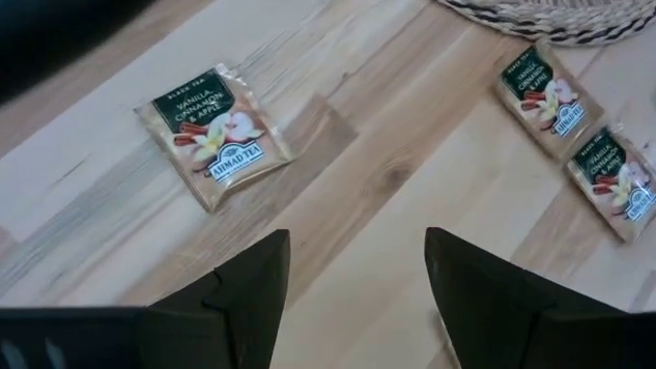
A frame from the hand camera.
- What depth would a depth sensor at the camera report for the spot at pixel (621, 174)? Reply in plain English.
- The camera depth at the spot at pixel (621, 174) is 247 millimetres.
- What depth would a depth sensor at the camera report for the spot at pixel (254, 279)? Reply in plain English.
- The camera depth at the spot at pixel (254, 279) is 72 millimetres.
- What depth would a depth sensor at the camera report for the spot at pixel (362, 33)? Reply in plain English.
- The camera depth at the spot at pixel (362, 33) is 236 millimetres.
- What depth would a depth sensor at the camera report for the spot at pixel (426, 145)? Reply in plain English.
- The camera depth at the spot at pixel (426, 145) is 230 millimetres.
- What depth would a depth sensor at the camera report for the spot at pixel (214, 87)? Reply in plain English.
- The camera depth at the spot at pixel (214, 87) is 210 millimetres.
